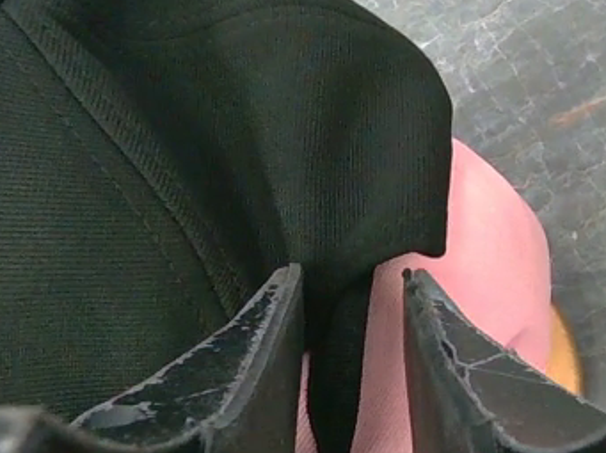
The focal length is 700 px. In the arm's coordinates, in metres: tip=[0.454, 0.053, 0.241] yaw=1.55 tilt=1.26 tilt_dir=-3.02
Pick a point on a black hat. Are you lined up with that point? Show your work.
Black hat: at (141, 116)
Spot straight below the gripper: (354, 294)
Error right in the picture ~ -0.036 m
Error up in the picture ~ 0.035 m
Picture right, in the arm's axes = (cos(yaw), sin(yaw)) = (cos(1.55), sin(1.55)) = (0.021, 1.000)
Picture up, in the arm's axes = (-sin(yaw), cos(yaw)) = (-1.000, 0.021)
Move = error right * picture right + error up * picture up = -0.036 * (0.021, 1.000) + 0.035 * (-1.000, 0.021) = (-0.036, -0.035) m
Goal = tip + move = (0.454, 0.053) + (-0.036, -0.035) = (0.418, 0.018) m
Length of the move = sqrt((-0.036)**2 + (-0.035)**2) = 0.050 m
Lined up (within 0.02 m)? 0.050 >= 0.02, so no
